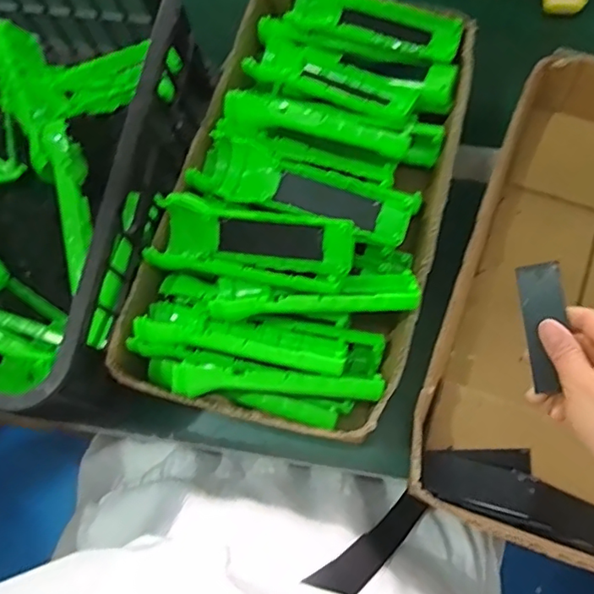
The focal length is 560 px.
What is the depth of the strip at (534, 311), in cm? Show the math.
Edge pixels: (536, 264), (557, 395)
Real size ≈ 9.6 cm
Size in the image = sqrt((557 - 536)^2 + (395 - 264)^2) = 133 px
Distance from the camera = focal length * real size / size in the image = 560 * 9.6 / 133 = 40.4 cm
